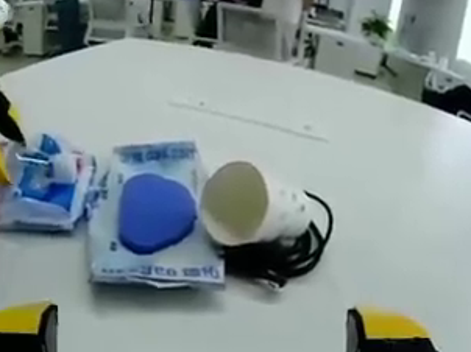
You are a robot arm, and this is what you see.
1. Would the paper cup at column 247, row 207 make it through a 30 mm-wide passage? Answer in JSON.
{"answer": false}
